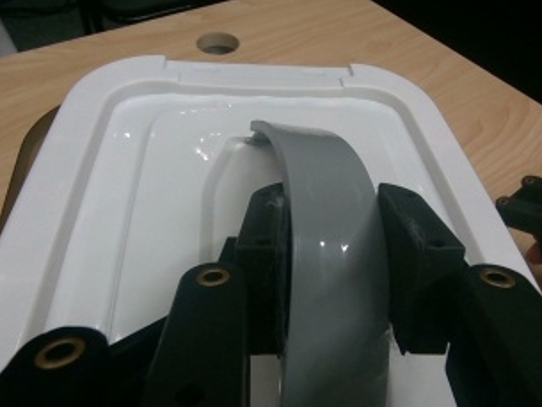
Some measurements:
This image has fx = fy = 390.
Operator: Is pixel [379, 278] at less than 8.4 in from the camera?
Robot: Yes.
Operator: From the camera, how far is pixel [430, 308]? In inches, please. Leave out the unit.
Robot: 3.0
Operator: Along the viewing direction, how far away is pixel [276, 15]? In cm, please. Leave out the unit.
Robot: 50.5
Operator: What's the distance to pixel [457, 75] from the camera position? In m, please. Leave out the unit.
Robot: 0.436
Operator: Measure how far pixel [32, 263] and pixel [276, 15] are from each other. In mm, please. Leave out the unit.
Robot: 475
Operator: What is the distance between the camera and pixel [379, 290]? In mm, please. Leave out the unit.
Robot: 86
